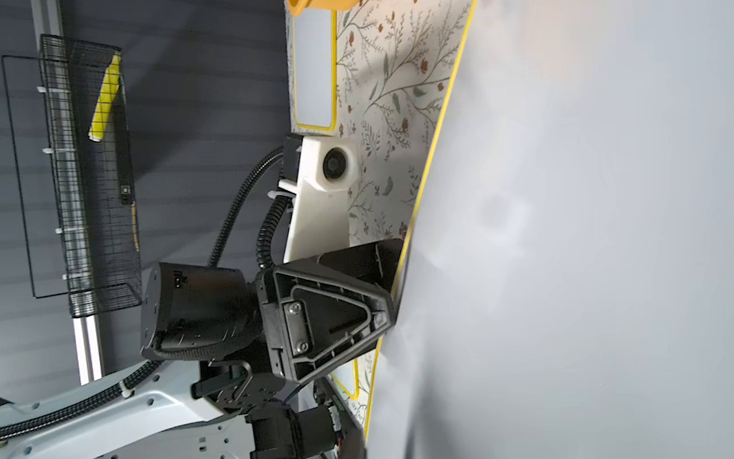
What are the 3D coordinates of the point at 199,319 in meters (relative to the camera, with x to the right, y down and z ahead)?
(-0.111, 0.056, 0.269)

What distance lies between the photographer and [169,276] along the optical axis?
26.4cm

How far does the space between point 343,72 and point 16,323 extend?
66.3cm

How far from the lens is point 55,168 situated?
0.64m

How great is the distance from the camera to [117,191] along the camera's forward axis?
0.69m

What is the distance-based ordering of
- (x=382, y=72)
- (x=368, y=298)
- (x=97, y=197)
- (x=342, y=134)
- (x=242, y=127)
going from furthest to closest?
(x=242, y=127), (x=97, y=197), (x=342, y=134), (x=382, y=72), (x=368, y=298)

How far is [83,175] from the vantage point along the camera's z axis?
0.67m

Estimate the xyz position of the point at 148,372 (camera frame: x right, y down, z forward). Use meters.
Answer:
(-0.177, 0.110, 0.330)

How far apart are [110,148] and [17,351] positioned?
13.81 inches

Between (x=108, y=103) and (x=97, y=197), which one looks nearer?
(x=108, y=103)

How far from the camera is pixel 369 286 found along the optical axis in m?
0.21

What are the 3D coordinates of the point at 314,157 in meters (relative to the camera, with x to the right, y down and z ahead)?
(-0.031, -0.041, 0.237)

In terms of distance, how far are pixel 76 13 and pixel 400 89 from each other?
0.62 metres

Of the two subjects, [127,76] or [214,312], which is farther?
[127,76]

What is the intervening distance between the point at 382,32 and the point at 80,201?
585 mm

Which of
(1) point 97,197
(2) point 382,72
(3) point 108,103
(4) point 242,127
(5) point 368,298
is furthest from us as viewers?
(4) point 242,127

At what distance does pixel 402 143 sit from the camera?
14.15 inches

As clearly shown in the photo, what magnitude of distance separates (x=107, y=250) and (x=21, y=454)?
438 mm

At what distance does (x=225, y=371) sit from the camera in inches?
12.38

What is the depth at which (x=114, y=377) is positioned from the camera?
1.121ft

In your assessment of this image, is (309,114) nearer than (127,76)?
Yes

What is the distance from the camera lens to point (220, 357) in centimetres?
28.3

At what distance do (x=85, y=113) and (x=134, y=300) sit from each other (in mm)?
304
